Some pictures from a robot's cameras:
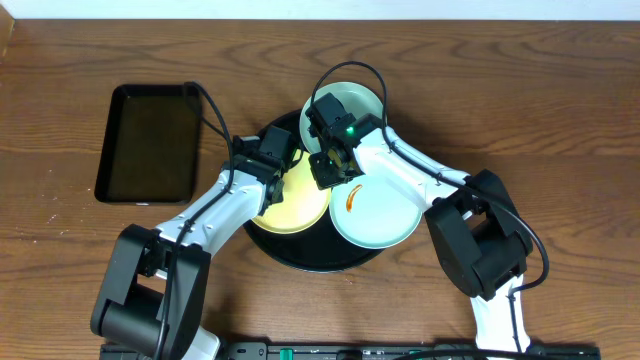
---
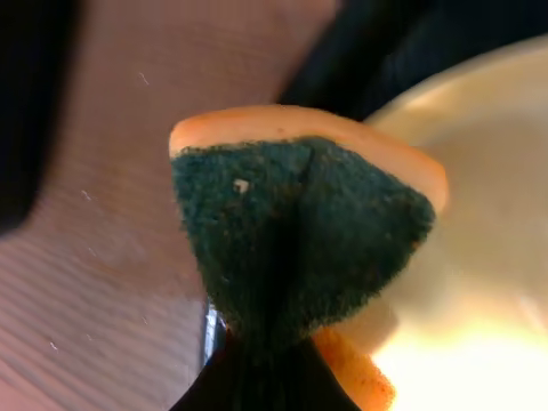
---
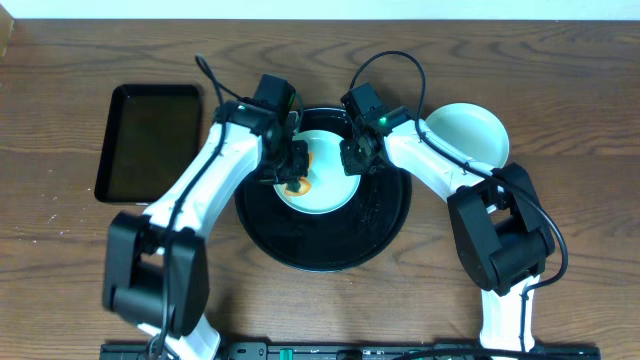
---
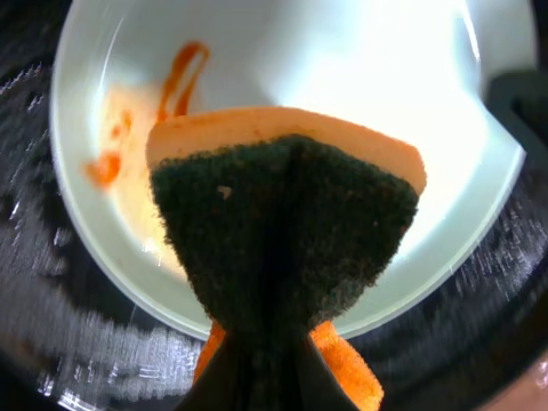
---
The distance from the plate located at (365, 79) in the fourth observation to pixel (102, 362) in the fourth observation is 177 mm.
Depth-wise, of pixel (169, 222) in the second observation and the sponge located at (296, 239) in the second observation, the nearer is the sponge located at (296, 239) in the second observation.
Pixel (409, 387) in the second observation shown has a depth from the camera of 120 mm.
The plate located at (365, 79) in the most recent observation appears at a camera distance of 158 mm.
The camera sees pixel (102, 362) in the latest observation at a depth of 174 mm.
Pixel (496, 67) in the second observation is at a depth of 96 mm.
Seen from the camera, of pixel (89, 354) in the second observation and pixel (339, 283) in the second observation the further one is pixel (89, 354) in the second observation.
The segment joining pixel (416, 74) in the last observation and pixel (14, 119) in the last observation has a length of 160 mm.
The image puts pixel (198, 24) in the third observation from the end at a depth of 130 mm.
